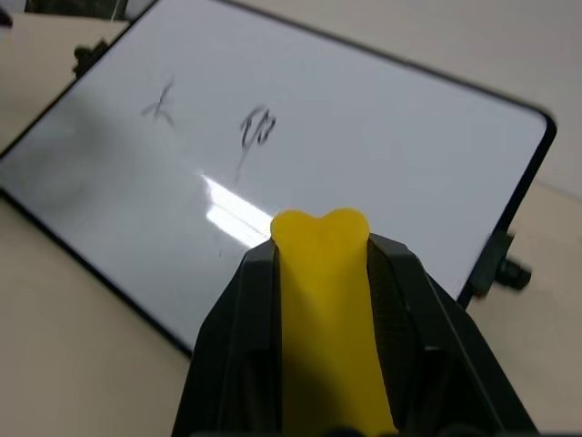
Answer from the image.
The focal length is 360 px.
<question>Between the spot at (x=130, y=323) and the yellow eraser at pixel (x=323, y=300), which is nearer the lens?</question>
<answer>The yellow eraser at pixel (x=323, y=300)</answer>
